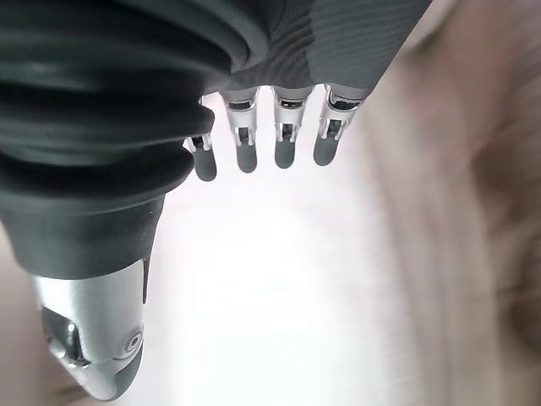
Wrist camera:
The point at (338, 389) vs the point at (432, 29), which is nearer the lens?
The point at (338, 389) is closer to the camera.
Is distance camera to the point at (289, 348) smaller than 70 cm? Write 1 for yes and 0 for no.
1
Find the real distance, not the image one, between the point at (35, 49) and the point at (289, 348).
Looks like 41.1 cm.
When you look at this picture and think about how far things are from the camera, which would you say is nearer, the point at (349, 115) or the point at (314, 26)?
Going with the point at (314, 26).
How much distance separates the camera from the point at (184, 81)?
About 6.1 cm from the camera.
